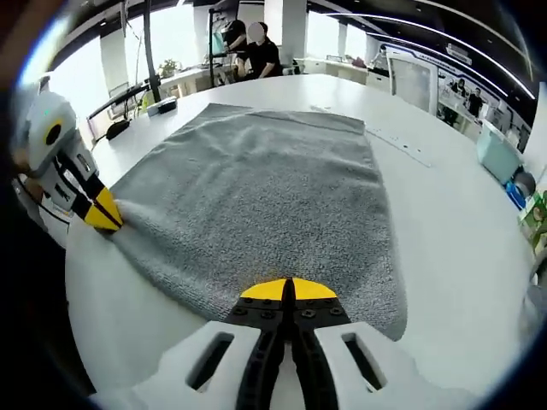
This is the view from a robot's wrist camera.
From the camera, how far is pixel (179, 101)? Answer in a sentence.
From where the picture was taken, pixel (179, 101) is about 49.5 cm away.
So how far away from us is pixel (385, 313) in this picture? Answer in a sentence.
Pixel (385, 313) lies at roughly 9.5 cm from the camera.
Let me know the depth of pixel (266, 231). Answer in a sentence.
Pixel (266, 231) sits 14.7 cm from the camera.
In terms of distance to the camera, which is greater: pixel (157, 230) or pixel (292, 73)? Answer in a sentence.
From the camera's viewpoint, the farther of pixel (157, 230) and pixel (292, 73) is pixel (292, 73).
